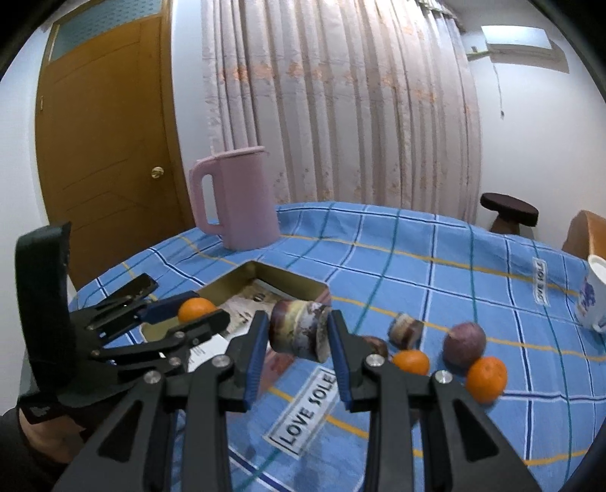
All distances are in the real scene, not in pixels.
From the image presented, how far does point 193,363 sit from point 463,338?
288 mm

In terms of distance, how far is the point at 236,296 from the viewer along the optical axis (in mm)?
345

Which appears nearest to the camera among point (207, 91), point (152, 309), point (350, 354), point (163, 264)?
point (350, 354)

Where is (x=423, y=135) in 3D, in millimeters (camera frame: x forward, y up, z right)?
(1337, 906, 936)

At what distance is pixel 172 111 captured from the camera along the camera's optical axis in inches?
32.71

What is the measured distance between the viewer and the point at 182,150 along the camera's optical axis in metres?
0.941

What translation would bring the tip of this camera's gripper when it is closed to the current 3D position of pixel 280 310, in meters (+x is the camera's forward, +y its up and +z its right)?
(-0.012, 0.010, -0.009)

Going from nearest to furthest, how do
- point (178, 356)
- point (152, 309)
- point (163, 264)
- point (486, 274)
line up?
point (178, 356) < point (152, 309) < point (486, 274) < point (163, 264)

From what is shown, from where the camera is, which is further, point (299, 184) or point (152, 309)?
point (299, 184)

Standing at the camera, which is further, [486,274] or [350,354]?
[486,274]

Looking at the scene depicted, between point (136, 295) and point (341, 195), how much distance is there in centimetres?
121.1

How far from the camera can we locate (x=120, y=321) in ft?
0.473

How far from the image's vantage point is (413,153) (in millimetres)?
1342

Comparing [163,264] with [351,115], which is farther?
[351,115]

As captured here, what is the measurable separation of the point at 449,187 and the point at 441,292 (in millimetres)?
1917

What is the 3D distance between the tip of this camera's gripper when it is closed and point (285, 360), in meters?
0.109

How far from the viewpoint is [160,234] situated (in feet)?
3.366

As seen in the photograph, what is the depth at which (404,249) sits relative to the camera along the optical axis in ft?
1.298

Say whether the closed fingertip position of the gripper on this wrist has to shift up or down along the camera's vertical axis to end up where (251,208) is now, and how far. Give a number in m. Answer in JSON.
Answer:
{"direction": "up", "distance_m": 0.141}

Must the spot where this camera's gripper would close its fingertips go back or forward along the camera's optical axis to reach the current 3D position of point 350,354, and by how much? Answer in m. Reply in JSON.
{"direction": "back", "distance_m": 0.047}

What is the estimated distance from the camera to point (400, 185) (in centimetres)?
136.1

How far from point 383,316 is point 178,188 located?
1.097 metres

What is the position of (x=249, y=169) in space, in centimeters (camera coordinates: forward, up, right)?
(43.2, 17.9, -9.3)

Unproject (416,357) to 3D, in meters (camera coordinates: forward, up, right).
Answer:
(0.178, -0.090, 0.110)

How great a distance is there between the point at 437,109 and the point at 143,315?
2.099 meters

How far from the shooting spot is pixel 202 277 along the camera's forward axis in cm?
40.2

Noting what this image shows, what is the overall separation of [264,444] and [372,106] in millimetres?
1535
